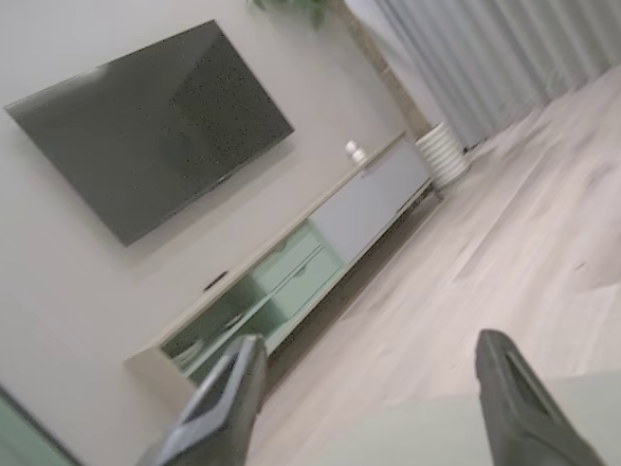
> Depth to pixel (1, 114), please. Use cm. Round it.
232
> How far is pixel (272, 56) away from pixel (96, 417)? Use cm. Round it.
223
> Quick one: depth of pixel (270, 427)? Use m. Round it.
1.94
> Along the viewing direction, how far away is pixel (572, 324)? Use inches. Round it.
46
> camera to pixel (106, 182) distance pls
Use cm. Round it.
242
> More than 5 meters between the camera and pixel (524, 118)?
nope
